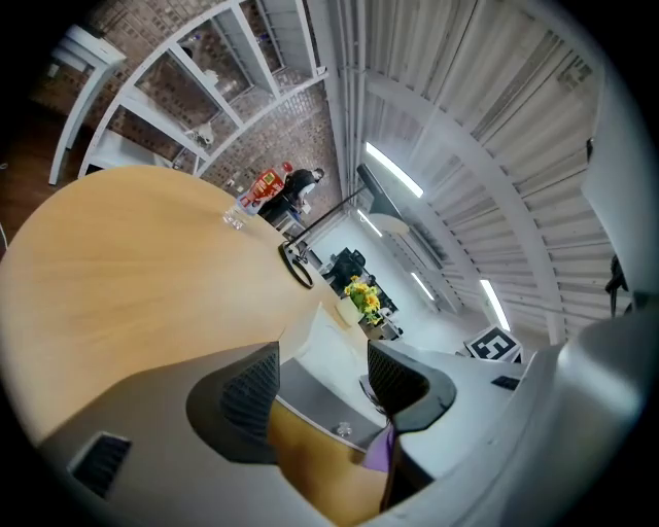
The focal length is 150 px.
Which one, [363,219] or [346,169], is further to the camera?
[363,219]

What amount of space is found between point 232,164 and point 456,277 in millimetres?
5319

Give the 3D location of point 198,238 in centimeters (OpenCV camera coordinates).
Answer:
(-23.4, -4.1, 22.7)

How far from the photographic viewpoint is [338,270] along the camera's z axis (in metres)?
2.341

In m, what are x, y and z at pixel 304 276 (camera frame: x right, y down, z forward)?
(-0.101, 0.060, 0.609)

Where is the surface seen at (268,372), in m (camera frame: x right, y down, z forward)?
(-0.035, 0.064, 0.075)

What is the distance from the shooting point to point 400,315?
4741 mm

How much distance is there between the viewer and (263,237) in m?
0.523

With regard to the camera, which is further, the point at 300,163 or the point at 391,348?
the point at 300,163

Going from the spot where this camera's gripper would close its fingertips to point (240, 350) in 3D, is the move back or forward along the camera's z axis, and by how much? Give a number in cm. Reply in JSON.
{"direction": "back", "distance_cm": 3.9}

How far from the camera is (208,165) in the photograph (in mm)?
1103

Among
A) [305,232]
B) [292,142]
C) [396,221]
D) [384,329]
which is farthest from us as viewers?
[384,329]

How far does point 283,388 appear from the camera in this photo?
137 millimetres

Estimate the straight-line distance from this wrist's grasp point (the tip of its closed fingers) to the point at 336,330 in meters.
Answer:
0.175

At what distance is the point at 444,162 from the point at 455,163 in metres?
0.193

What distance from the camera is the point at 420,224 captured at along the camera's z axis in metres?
3.422

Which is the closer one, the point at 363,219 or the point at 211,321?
the point at 211,321

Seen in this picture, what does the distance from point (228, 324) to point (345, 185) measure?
5022 mm

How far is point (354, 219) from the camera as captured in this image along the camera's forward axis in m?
4.993

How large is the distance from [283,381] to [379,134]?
349.1cm

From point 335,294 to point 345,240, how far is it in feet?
14.100

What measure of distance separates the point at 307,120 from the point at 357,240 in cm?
361.6

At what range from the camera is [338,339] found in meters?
0.250

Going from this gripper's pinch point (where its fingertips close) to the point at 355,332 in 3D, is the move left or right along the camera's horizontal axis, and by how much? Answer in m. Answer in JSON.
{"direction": "right", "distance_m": 0.106}

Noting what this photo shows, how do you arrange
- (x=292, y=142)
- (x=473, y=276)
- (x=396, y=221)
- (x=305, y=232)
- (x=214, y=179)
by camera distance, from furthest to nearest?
(x=473, y=276) > (x=292, y=142) > (x=214, y=179) > (x=305, y=232) > (x=396, y=221)

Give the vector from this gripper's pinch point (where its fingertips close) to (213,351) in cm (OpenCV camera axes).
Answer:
(-13.3, 4.4, 2.1)

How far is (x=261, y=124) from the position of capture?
1596 millimetres
